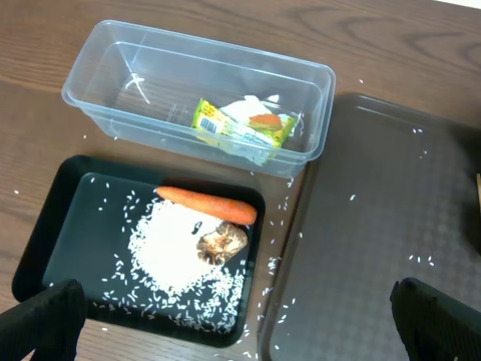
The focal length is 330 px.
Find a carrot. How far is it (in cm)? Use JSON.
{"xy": [225, 209], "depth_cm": 41.3}
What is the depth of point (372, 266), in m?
0.415
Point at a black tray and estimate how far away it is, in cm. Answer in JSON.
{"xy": [83, 246], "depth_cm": 41.8}
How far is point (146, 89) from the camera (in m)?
0.500
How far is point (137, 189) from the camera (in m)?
0.443
